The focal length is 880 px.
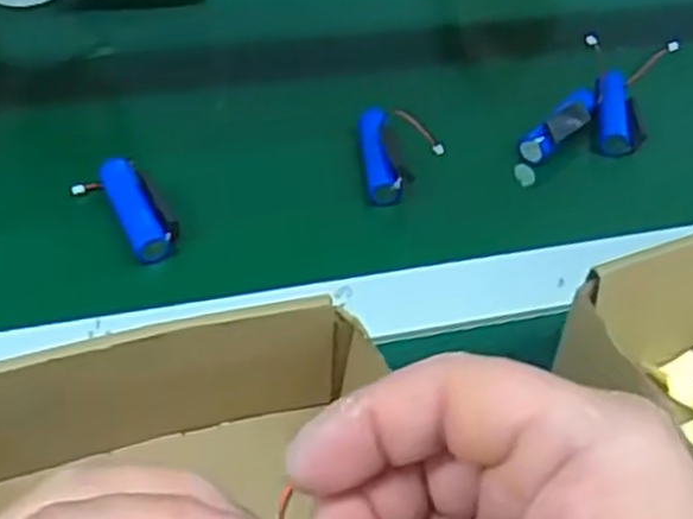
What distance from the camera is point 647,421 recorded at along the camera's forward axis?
0.17m

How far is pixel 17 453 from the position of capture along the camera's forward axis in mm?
339

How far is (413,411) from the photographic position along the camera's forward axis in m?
0.19

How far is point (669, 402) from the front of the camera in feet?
1.31

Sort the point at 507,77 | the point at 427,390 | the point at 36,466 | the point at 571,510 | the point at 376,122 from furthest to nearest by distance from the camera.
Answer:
the point at 507,77, the point at 376,122, the point at 36,466, the point at 427,390, the point at 571,510

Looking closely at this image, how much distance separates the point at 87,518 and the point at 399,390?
2.67 inches

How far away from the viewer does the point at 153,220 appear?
1.461 ft

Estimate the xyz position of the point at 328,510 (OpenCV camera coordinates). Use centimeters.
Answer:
(-0.4, 5.7, 20.0)

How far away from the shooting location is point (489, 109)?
132.1cm

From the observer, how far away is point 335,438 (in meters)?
0.19

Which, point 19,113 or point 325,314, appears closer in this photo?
point 325,314

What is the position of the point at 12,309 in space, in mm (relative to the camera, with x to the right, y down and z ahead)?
(-352, 52, 934)

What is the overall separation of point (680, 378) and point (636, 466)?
264 millimetres

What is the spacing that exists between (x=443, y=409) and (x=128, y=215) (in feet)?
0.98

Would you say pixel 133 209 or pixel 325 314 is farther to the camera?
pixel 133 209

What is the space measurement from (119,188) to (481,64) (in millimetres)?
924

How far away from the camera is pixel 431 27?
129.8 cm

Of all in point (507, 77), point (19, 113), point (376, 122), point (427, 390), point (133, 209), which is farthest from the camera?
point (507, 77)

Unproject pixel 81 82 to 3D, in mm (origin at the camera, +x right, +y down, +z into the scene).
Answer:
(-289, -193, 961)

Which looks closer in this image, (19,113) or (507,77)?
(19,113)

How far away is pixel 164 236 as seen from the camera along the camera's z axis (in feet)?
1.44
